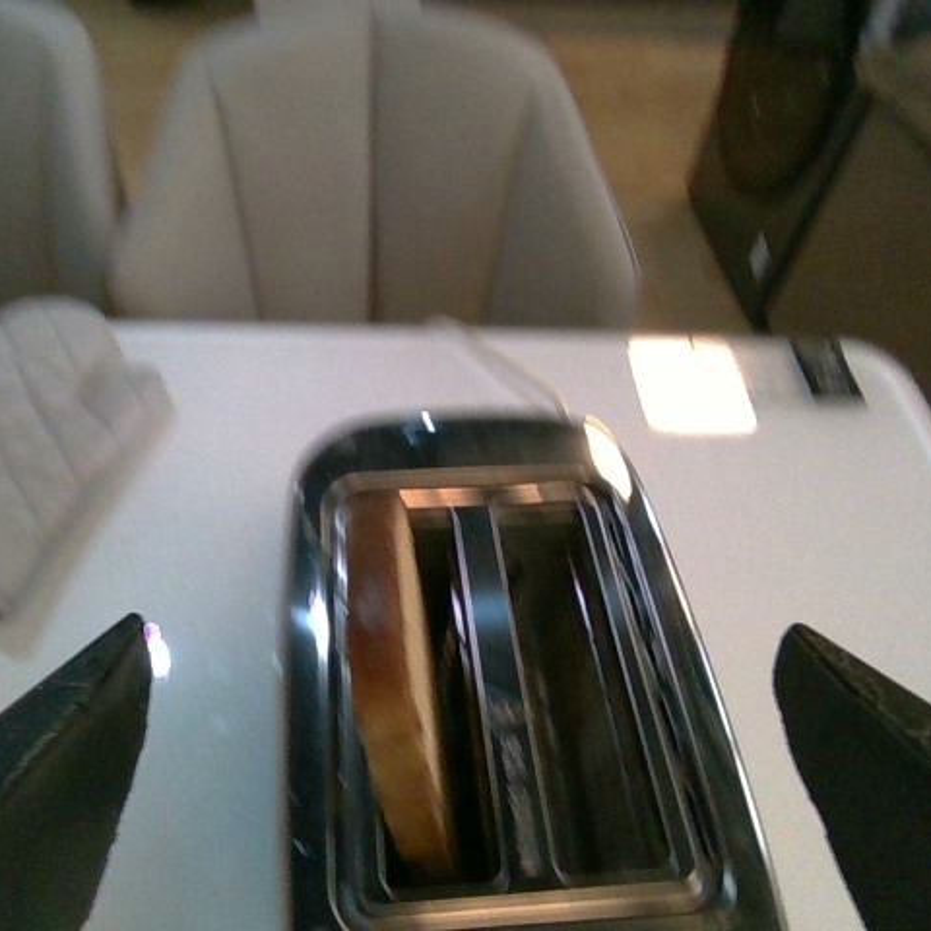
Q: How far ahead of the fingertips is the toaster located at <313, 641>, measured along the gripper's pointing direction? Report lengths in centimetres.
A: 13.9 cm or so.
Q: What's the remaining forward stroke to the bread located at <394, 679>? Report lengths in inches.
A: Close to 3.7 in.
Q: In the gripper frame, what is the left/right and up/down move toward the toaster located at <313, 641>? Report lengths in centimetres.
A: Go 4.0 cm to the left and 12.5 cm down.
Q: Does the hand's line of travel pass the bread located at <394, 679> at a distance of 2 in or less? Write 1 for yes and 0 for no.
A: 0
